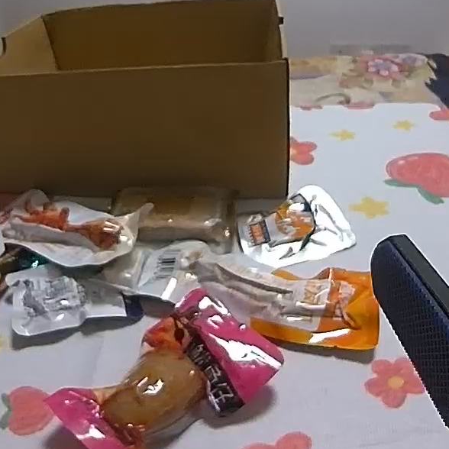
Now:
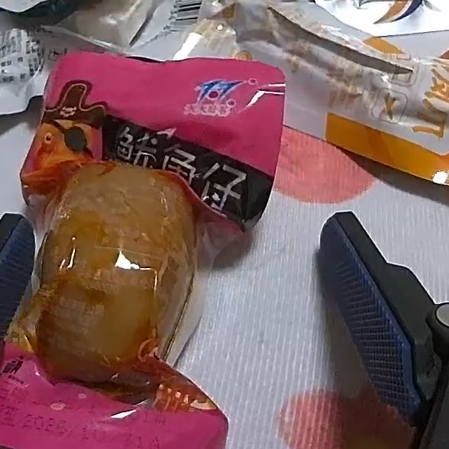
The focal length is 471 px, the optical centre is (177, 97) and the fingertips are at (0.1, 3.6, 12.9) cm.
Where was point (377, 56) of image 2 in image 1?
[276, 284]
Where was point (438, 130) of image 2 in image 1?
[309, 319]
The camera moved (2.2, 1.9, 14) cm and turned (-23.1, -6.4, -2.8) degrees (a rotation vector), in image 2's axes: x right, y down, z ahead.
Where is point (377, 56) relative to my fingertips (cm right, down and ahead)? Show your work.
Same point in image 1: (276, 284)
Lens distortion: too large to triangulate
Estimated depth: about 14.0 cm
Right of the camera: about 6.4 cm
Down from the camera: about -1.3 cm
From the fingertips = (right, down, depth) - fingertips = (6.4, -1.3, 14.0) - (0.1, 3.6, 12.9) = (6.3, -4.9, 1.1) cm
Between the fingers? no
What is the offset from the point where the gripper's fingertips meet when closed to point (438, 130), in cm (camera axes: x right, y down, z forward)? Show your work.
Same point in image 1: (309, 319)
Lens distortion: too large to triangulate
Estimated depth: about 12.6 cm
Right of the camera: about 7.9 cm
Down from the camera: about 1.0 cm
From the fingertips = (right, down, depth) - fingertips = (7.9, 1.0, 12.6) - (0.1, 3.6, 12.9) = (7.8, -2.6, -0.3) cm
Between the fingers? no
